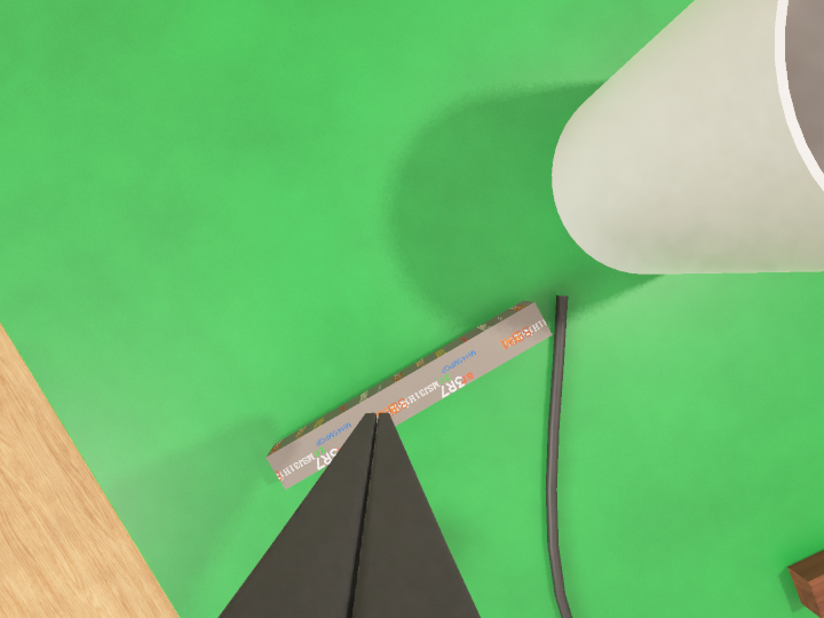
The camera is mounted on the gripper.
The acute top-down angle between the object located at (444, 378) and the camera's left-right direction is 30°.
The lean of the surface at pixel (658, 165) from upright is 0°.
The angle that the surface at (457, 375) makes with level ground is 0°.
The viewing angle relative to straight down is 5°.
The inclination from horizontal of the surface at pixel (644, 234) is 90°.
